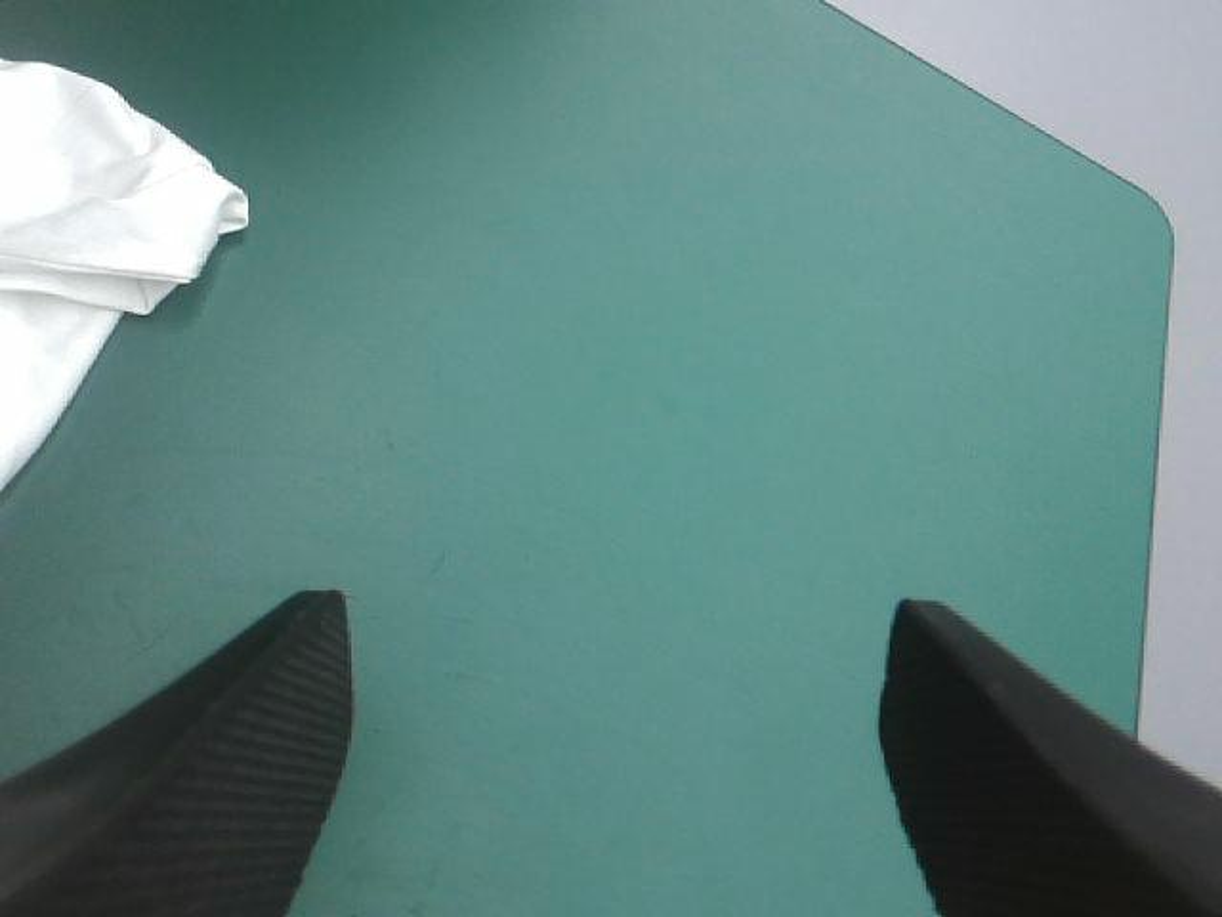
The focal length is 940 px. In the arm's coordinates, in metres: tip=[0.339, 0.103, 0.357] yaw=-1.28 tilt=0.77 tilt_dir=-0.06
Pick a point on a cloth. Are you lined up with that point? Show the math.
Cloth: at (117, 211)
Going straight down, the gripper lands at: (379, 725)
Offset right in the image ≈ -0.119 m
Offset up in the image ≈ 0.180 m
Image right, in the arm's axes = (cos(yaw), sin(yaw)) = (cos(-1.28), sin(-1.28)) = (0.287, -0.958)
Image up, in the arm's axes = (-sin(yaw), cos(yaw)) = (0.958, 0.287)
Move = offset right × image right + offset up × image up = -0.119 × (0.287, -0.958) + 0.180 × (0.958, 0.287) = (0.138, 0.166) m
New position = tip + move = (0.339, 0.103) + (0.138, 0.166) = (0.477, 0.269) m
Distance to move = √(0.138² + 0.166²) = 0.216 m
Lined up (within 0.02 m)? 0.216 ≥ 0.02, so no
